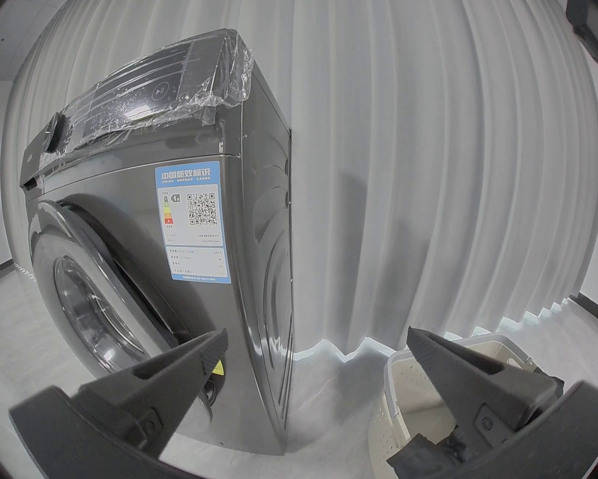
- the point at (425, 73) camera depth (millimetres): 396
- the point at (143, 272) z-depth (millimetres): 181
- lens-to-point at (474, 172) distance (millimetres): 473
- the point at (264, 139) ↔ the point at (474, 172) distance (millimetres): 678
